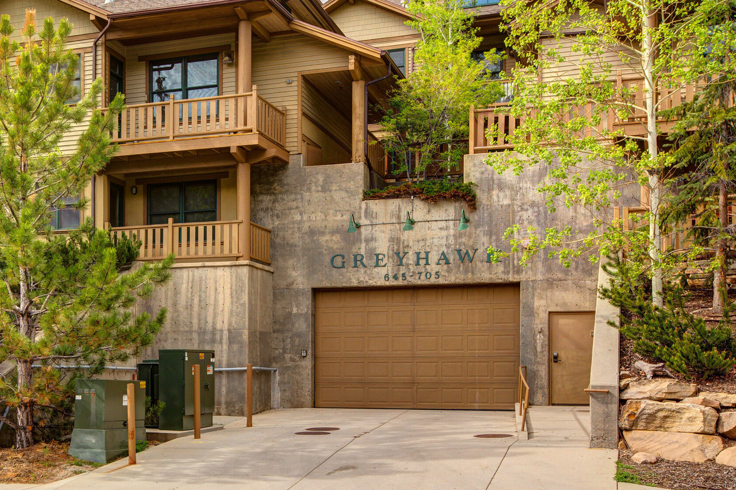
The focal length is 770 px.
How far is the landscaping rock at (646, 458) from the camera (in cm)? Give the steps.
Opposite edges: (631, 458), (657, 458)
Real span ~ 33.0 cm
Span in pixels = 657 - 631 = 26 px
Depth = focal length * real span / span in pixels = 770 * 33.0 / 26 = 977.3 cm
